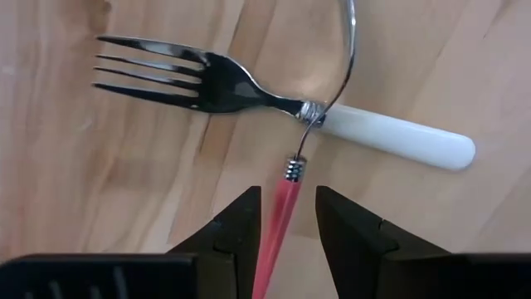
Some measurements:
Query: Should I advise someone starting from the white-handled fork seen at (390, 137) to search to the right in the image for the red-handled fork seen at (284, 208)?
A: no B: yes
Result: A
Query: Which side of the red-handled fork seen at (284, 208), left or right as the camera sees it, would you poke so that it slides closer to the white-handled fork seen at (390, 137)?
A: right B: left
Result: B
